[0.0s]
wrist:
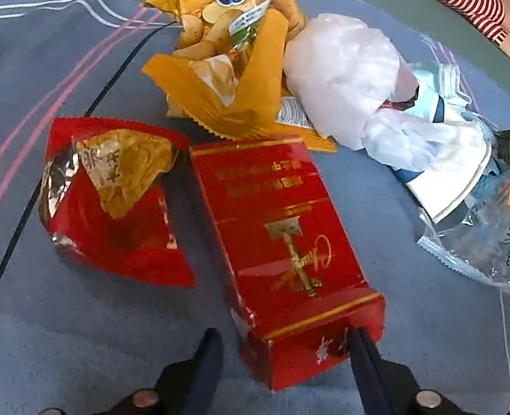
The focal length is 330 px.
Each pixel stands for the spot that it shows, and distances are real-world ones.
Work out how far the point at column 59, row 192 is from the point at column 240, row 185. 7.2 cm
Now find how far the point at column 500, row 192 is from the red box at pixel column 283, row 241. 15.8 cm
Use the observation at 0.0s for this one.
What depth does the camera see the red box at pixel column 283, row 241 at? 12.7 cm
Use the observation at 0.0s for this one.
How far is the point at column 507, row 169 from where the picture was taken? 18.0 cm
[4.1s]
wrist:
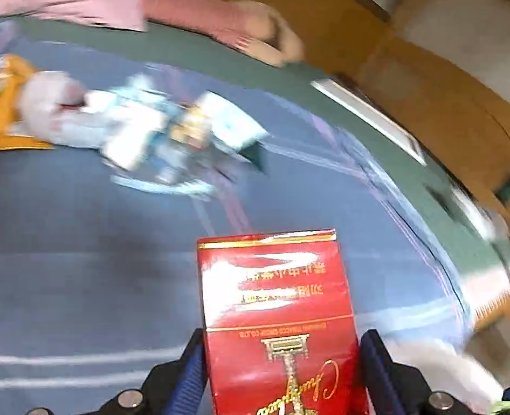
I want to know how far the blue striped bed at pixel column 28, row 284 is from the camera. 17.4 cm
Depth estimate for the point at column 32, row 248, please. 19.5 cm
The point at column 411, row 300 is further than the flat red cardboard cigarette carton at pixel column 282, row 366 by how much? 27.5 cm
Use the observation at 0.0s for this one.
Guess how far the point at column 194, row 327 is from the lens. 12.2 cm
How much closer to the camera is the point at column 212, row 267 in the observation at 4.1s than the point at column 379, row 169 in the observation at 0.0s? 8.9 cm
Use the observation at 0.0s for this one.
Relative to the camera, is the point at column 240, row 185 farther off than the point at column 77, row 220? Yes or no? yes
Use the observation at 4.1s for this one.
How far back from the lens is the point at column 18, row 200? 21.7 cm
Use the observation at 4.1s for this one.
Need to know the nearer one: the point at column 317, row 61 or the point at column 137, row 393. the point at column 137, row 393
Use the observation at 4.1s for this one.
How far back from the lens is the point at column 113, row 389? 15.5 cm
